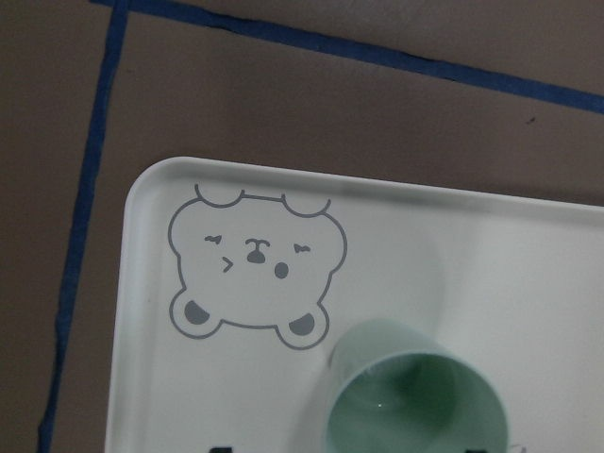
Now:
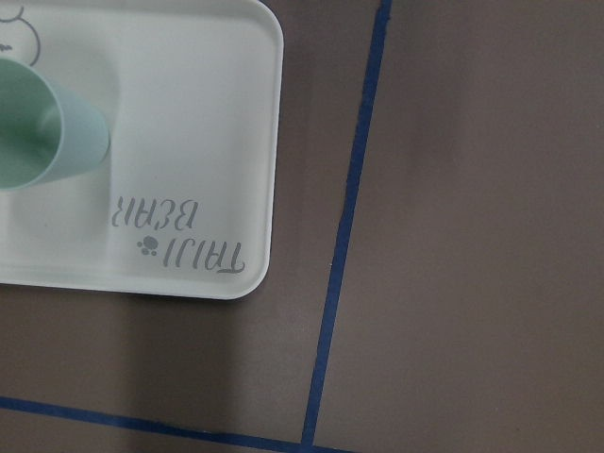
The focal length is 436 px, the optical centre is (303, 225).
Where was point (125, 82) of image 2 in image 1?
[452, 298]
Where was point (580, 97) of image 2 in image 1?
out of view
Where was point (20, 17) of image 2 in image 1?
[325, 212]
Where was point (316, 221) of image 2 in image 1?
out of view
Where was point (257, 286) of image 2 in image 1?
out of view
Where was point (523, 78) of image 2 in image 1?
out of view
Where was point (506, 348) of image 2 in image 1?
out of view
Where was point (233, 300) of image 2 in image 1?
out of view
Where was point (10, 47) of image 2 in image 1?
[308, 249]
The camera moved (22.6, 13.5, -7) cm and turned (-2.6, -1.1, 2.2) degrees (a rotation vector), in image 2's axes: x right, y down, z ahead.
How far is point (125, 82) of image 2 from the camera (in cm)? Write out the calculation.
In image 1: (452, 298)
Lens distortion: small
With the camera's turn undone = (452, 298) rotated by (2.6, 1.1, -2.2) degrees = (463, 272)
Parallax in x = 463 − 125 = 338 px
Pixels from centre = 463 − 303 = 160 px
Depth = (focal length × move right − pixels from centre × move ahead) ÷ parallax = (436 × 22.6 − 160 × (-7)) ÷ 338 = (9853.6 − (-1120)) ÷ 338 = 10973.6 ÷ 338 = 32.5 cm
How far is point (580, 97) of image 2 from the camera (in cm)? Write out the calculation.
In image 1: out of view, so can't triangulate
Estimated depth ≈ 32.8 cm
